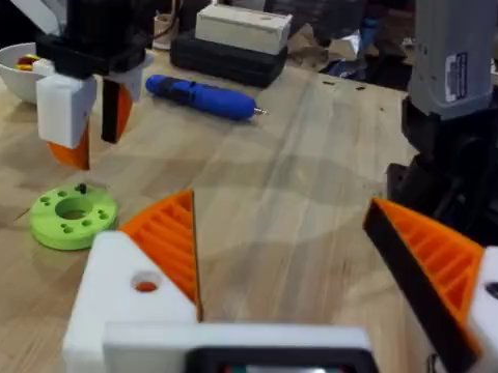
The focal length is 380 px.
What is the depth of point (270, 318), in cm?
33.4
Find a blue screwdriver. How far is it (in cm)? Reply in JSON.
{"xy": [229, 104], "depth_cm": 63.1}
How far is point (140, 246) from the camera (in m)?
0.155
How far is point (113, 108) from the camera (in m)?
0.372
